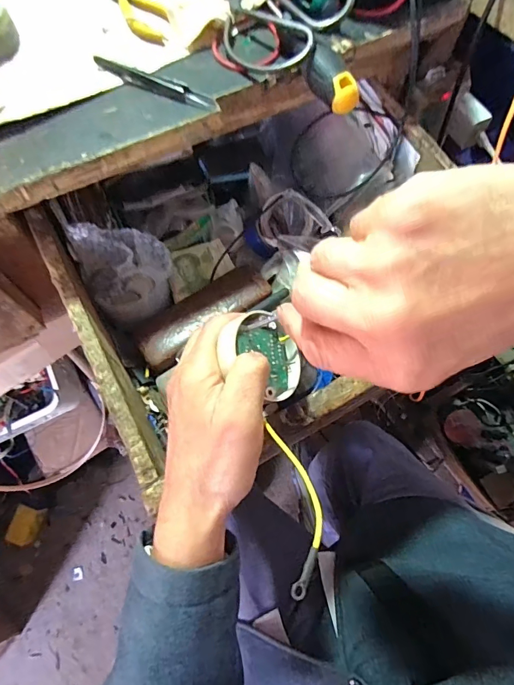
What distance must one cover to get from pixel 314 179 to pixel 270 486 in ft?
2.493

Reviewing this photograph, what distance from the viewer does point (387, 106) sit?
43.3 centimetres

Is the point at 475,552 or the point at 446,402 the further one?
the point at 446,402

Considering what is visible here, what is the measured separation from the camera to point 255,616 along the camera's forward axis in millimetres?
429

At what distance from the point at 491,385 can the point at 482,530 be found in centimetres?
42.7

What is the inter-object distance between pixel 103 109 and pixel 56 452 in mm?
727

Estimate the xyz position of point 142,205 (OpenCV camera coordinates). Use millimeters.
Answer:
(-120, -143, 423)

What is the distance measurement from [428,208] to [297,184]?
0.335 metres

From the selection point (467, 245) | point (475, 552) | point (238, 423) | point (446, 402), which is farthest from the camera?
point (446, 402)

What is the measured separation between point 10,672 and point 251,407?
39.98 inches

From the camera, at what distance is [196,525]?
233 mm

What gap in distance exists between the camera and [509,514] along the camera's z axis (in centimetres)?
75.5

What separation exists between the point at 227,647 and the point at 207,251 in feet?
1.194

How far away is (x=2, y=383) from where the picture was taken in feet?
2.235

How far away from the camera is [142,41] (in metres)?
0.342

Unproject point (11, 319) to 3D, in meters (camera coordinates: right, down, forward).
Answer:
(-0.253, -0.023, 0.417)

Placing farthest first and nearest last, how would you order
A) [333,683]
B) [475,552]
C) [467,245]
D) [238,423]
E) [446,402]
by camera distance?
[446,402] → [475,552] → [333,683] → [238,423] → [467,245]

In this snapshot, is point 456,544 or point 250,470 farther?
point 456,544

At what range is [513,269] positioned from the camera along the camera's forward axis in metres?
0.147

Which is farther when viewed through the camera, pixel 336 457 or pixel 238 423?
pixel 336 457

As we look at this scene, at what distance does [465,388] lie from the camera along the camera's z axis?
82.0 cm

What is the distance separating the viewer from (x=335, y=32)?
1.159 feet

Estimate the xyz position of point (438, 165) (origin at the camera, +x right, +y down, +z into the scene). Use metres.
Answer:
(0.184, -0.179, 0.410)
